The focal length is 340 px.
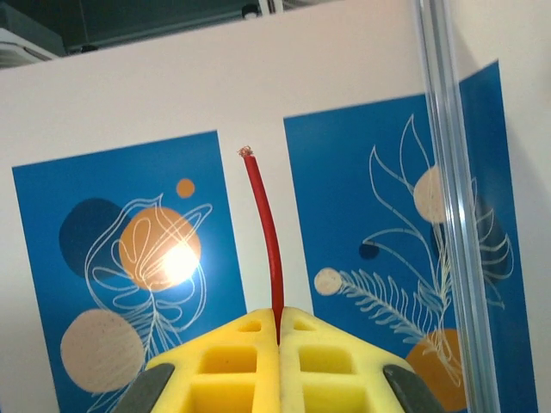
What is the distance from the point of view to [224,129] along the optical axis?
621mm

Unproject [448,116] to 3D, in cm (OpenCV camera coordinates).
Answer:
(29.4, -15.1, 56.4)

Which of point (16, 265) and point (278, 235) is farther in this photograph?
point (16, 265)

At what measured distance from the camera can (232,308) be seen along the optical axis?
2.098ft

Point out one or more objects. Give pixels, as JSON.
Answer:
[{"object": "red cable", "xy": [268, 233]}]

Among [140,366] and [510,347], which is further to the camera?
[140,366]

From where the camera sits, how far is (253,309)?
63.7cm

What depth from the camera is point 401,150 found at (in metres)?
0.598

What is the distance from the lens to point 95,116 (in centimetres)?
63.8

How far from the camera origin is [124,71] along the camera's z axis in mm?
629

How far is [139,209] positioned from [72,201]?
136 mm

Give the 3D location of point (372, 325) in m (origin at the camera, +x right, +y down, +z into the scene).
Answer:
(0.182, 0.220, 0.621)

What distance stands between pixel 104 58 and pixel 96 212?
29.3 cm

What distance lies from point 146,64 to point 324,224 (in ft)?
1.455

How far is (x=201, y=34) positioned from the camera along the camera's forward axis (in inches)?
24.19

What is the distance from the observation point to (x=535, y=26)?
15.05 inches

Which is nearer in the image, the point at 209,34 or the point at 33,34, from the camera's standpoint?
the point at 209,34

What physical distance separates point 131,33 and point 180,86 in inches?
116.61
